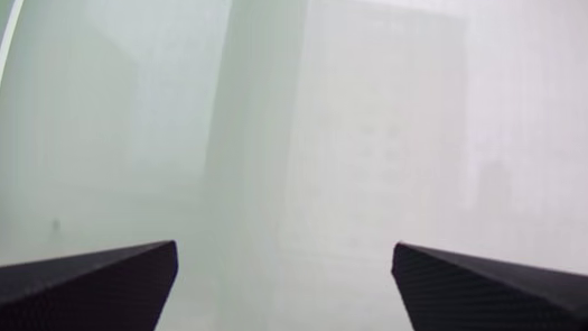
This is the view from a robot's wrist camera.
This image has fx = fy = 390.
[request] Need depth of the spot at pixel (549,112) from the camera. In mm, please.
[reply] 577
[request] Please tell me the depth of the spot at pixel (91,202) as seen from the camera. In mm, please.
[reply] 578
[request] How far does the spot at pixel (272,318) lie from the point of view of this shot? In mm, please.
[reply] 557
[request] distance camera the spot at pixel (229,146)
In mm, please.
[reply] 581
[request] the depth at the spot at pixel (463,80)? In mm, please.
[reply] 584
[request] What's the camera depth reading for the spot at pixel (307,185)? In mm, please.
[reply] 574
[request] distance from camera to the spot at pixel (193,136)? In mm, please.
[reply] 583
